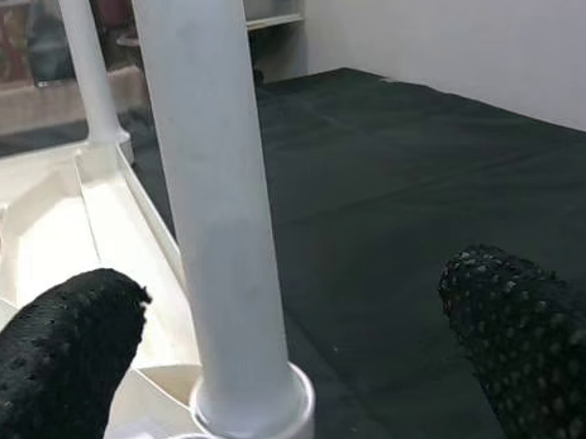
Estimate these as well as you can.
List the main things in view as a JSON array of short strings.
["white plastic rack", "white posts", "dark cloth-like surface", "pale wall", "black textured gripper fingers"]
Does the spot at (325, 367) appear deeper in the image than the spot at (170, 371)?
Yes.
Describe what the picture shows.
Two black textured gripper fingers reach toward a white plastic rack with upright round posts, standing beside a dark cloth-like surface that runs back to a pale wall.
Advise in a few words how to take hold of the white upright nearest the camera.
Close the fingers evenly around its sides.
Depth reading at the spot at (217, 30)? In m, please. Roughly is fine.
0.17
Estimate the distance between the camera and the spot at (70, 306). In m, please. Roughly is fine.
0.08
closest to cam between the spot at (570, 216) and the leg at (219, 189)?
leg at (219, 189)
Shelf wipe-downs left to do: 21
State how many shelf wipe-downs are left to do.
There are 21 shelf wipe-downs left to do.
